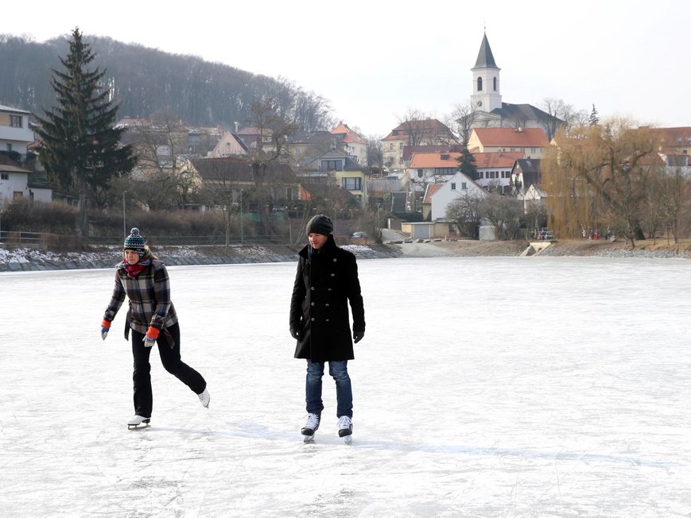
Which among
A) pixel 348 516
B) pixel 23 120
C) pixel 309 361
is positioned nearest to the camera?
pixel 348 516

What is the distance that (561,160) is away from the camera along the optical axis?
161 feet

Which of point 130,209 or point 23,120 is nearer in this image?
point 130,209

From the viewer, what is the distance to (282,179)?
2136 inches

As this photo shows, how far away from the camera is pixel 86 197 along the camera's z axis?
156ft

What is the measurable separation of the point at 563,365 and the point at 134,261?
495 cm

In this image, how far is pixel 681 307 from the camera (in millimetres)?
15659

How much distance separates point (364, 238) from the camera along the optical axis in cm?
5866

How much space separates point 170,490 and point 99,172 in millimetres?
41446

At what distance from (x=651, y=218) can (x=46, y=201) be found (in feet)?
105

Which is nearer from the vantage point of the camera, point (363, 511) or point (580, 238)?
point (363, 511)

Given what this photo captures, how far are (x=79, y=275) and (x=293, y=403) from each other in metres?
25.1

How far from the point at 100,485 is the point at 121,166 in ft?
137

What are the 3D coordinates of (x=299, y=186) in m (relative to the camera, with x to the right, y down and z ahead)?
(-3.01, -4.74, 56.81)

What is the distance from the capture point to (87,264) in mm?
39651

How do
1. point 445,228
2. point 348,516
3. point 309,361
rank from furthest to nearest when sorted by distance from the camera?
point 445,228, point 309,361, point 348,516

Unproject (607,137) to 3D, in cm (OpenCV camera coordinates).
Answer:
(1440, -670, 4785)

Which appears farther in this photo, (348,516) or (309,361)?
(309,361)

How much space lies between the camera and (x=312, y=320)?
18.9ft

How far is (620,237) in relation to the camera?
49507 millimetres

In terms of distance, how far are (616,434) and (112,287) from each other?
706 inches

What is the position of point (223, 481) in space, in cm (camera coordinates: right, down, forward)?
(-69, 126, 495)

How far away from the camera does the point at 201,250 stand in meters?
48.1
